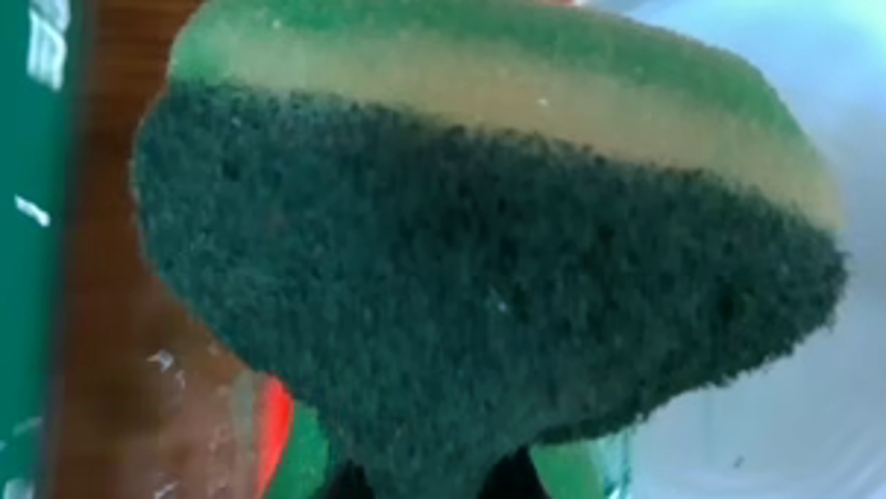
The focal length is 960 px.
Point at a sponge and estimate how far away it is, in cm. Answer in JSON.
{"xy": [488, 201], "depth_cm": 6.9}
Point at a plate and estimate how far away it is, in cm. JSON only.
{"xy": [866, 488], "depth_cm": 23.3}
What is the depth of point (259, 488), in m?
0.209
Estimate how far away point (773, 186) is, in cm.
7.2
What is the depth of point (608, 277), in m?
0.071
